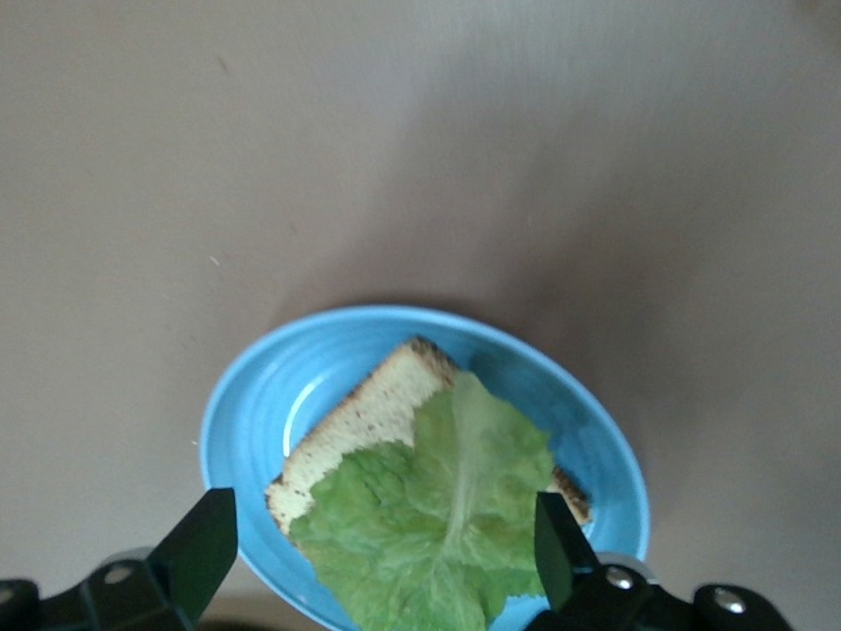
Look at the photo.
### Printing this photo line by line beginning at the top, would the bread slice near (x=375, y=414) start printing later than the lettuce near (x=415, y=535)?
no

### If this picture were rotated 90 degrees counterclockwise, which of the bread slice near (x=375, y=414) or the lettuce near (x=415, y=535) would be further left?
the bread slice

